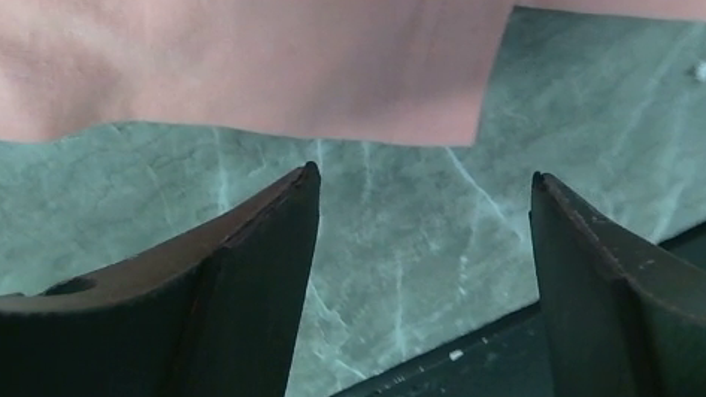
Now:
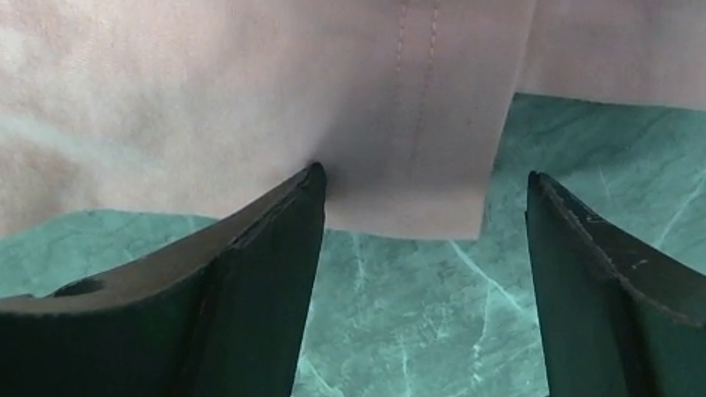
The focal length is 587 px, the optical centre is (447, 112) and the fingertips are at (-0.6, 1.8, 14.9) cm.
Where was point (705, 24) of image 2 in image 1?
out of view
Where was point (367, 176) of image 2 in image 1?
[384, 86]
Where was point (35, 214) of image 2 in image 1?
[77, 119]
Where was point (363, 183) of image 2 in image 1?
[379, 93]
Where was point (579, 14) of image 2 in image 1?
out of view
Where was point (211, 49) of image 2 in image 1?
out of view
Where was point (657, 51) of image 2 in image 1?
out of view
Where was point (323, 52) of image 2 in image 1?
out of view
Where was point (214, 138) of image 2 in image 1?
[254, 45]
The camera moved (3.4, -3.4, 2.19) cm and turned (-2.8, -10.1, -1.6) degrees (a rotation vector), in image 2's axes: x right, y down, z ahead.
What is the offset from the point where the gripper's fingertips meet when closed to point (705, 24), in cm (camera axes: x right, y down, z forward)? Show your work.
Match in image 1: out of view, so can't triangulate
Depth ≈ 13.6 cm
Right of the camera = (x − centre x) × depth ÷ focal length = (705 − 447) × 13.6 ÷ 587 = 6.0 cm
Down from the camera = (y − centre y) × depth ÷ focal length = (24 − 112) × 13.6 ÷ 587 = -2.0 cm
Offset = (right, down, depth) − fingertips = (6.0, -2.0, 13.6) − (-0.6, 1.8, 14.9) = (6.6, -3.8, -1.3) cm
Between the fingers? no
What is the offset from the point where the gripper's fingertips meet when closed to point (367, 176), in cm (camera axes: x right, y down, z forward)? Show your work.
Match in image 1: (384, 86)
Lens distortion: small
With the camera's turn undone = (384, 86) rotated by (2.8, 10.1, 1.6) degrees = (489, 57)
Disparity in x = 489 − 367 = 122 px
Pixels from centre = 489 − 447 = 42 px
Depth = (focal length × move right − pixels from centre × move ahead) ÷ disparity = (587 × 3.4 − 42 × 2.19) ÷ 122 = (1995.8 − 91.98) ÷ 122 = 1903.82 ÷ 122 = 15.6 cm
Right of the camera = (x − centre x) × depth ÷ focal length = (367 − 447) × 15.6 ÷ 587 = -2.1 cm
Down from the camera = (y − centre y) × depth ÷ focal length = (176 − 112) × 15.6 ÷ 587 = 1.7 cm
Offset = (right, down, depth) − fingertips = (-2.1, 1.7, 15.6) − (-0.6, 1.8, 14.9) = (-1.5, -0.1, 0.7) cm
Between the fingers? maybe
